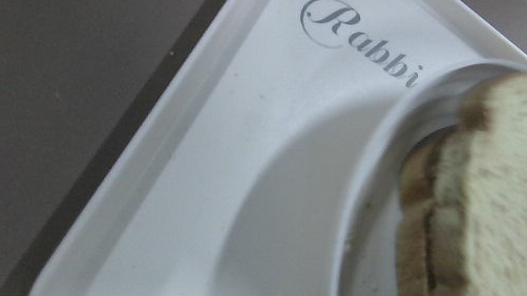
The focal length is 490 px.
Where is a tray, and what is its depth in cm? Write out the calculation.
Location: (224, 222)
Endpoints: (158, 103), (392, 263)
Apparent span = sqrt((392 - 158)^2 + (263 - 103)^2) = 283 px
Actual span: about 10.3 cm
Depth = focal length * actual span / apparent span = 490 * 10.3 / 283 = 17.8 cm
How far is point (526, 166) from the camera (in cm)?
16.4
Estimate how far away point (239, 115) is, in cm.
19.0
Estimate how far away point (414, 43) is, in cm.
24.1
